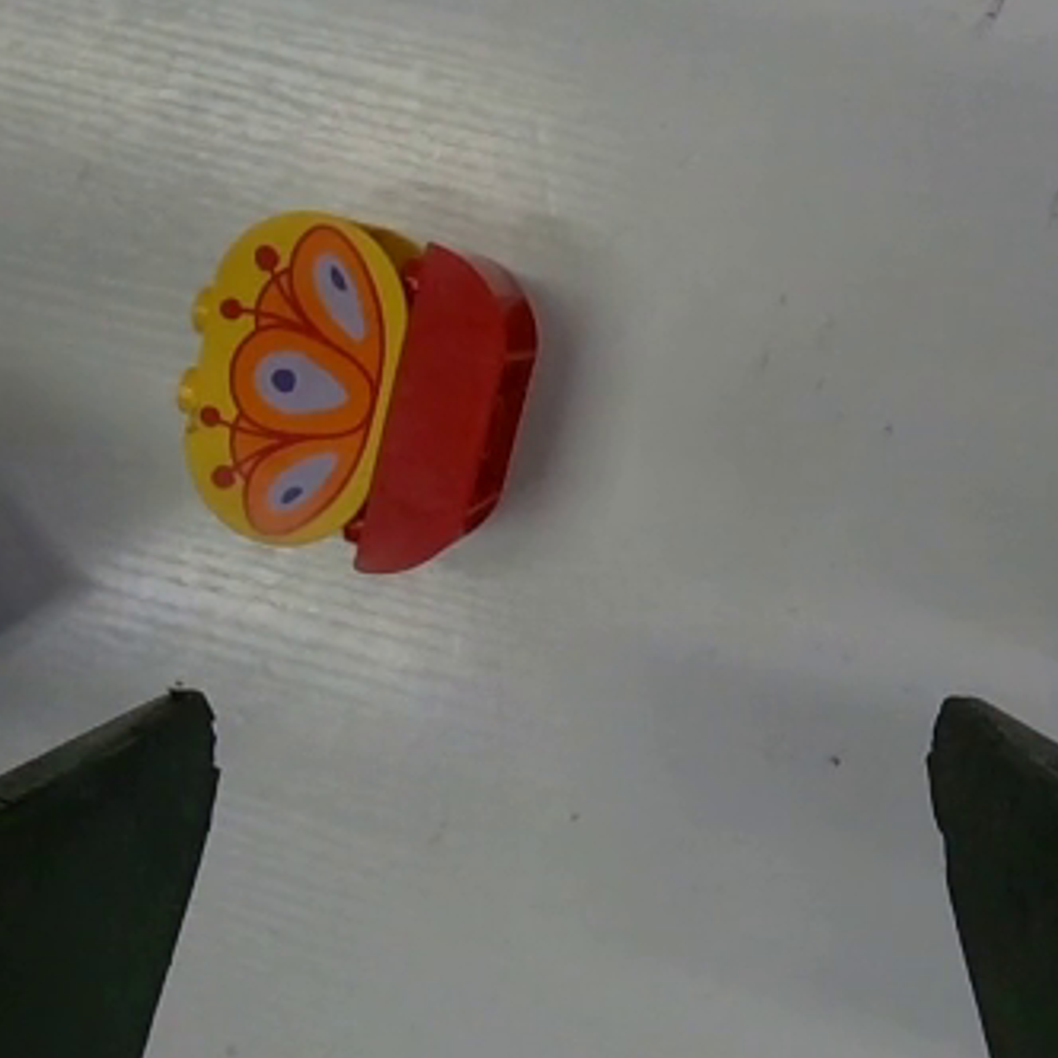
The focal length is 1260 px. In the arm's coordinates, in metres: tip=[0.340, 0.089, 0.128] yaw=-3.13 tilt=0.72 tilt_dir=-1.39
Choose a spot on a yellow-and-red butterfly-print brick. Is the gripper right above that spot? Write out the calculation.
Yellow-and-red butterfly-print brick: at (348, 390)
Spot straight below the gripper: (674, 560)
Offset right in the picture ≈ -0.058 m
Offset up in the picture ≈ 0.037 m
Picture right, in the arm's axes = (cos(yaw), sin(yaw)) = (cos(-3.13), sin(-3.13)) = (-1.000, -0.012)
Picture up, in the arm's axes = (-sin(yaw), cos(yaw)) = (0.012, -1.000)
Move = offset right · picture right + offset up · picture up = -0.058 · (-1.000, -0.012) + 0.037 · (0.012, -1.000) = (0.058, -0.036) m
New position = tip + move = (0.340, 0.089) + (0.058, -0.036) = (0.398, 0.053) m
Length of the move = √(0.058² + (-0.036)²) = 0.068 m
Lined up (within 0.02 m)? 0.068 ≥ 0.02, so no
